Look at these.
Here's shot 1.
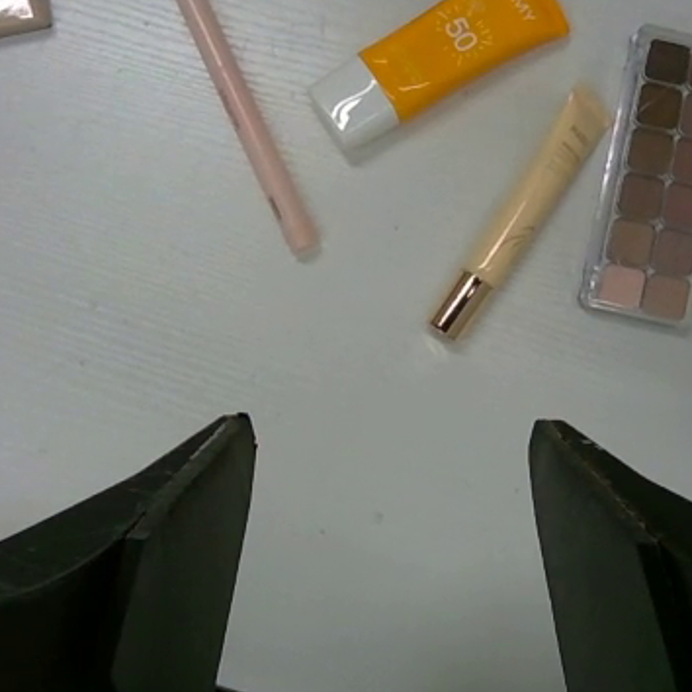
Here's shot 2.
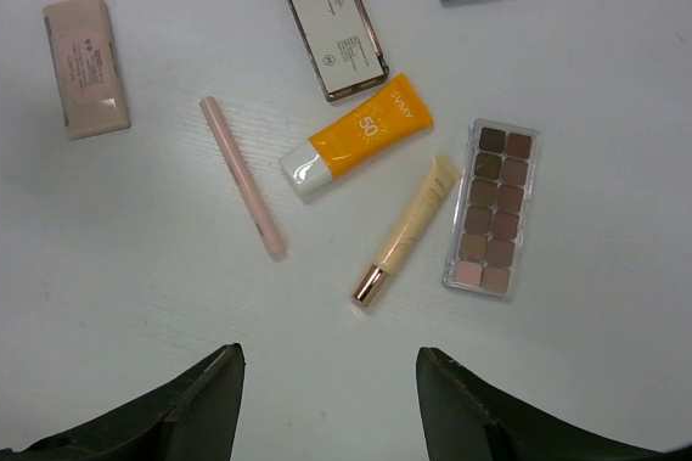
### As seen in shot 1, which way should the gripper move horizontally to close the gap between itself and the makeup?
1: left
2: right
2

